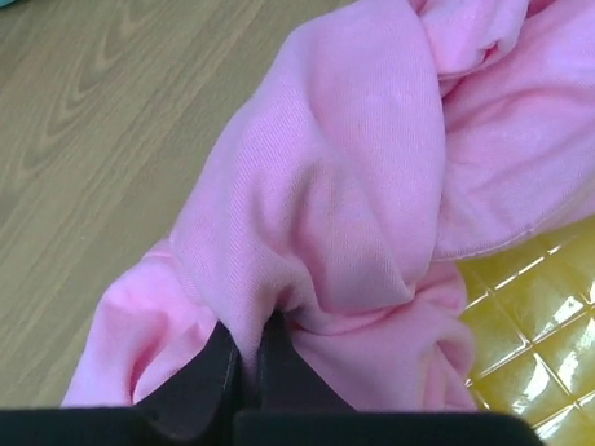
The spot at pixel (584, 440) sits 194 millimetres from the camera.
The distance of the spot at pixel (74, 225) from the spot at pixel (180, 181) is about 61 millimetres.
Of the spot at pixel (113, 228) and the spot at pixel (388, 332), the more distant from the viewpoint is the spot at pixel (113, 228).
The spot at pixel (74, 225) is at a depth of 253 millimetres.
